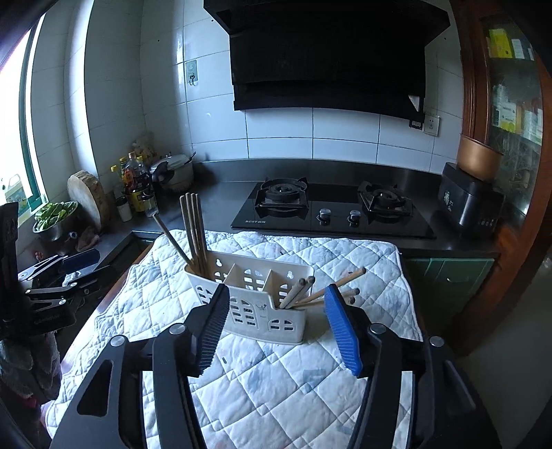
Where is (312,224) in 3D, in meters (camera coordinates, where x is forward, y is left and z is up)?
(0.718, -0.127, 0.036)

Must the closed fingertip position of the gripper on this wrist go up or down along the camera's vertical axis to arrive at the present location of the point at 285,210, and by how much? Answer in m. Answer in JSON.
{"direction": "up", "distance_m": 0.129}

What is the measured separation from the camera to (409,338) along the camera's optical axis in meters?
0.31

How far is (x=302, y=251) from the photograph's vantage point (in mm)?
559

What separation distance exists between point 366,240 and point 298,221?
24.3 cm

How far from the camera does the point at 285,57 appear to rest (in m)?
0.66

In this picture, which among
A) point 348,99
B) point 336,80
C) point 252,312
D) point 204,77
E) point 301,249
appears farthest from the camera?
point 204,77

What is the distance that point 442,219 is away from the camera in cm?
70.1

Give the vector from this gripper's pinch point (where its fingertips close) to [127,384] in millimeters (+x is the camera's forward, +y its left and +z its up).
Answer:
(-83, 52, -15)

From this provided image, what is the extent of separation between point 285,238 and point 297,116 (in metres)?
0.65

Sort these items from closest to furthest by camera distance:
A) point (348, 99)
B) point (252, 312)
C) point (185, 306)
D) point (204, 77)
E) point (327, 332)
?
1. point (252, 312)
2. point (327, 332)
3. point (185, 306)
4. point (348, 99)
5. point (204, 77)

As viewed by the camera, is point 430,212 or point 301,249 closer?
point 301,249

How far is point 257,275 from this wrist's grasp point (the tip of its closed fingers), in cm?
21.8

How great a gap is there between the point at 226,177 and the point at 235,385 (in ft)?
3.32

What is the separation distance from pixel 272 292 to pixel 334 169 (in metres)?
0.84

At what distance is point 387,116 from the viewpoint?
801 mm

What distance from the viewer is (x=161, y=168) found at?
2.801ft

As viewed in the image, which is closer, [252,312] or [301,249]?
[252,312]

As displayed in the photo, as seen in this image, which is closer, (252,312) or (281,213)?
(252,312)

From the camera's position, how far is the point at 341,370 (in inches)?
11.43

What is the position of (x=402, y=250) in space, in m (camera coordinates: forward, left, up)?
(0.588, -0.405, -0.050)

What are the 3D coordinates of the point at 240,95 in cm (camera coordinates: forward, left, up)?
(81.6, 16.0, 64.0)

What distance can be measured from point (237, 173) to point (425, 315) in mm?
1165

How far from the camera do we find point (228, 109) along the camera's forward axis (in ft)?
3.00

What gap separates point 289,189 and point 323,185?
0.24 m

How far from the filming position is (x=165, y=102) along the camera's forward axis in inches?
35.83

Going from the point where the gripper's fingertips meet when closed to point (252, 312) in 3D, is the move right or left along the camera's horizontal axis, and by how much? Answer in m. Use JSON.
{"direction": "left", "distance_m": 0.036}
